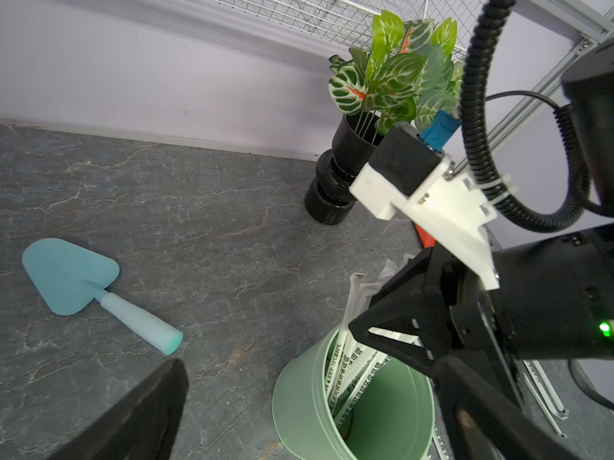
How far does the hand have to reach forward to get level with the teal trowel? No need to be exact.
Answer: 190 millimetres
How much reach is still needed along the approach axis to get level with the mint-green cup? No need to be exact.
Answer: 70 millimetres
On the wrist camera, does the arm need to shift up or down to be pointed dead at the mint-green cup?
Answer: down
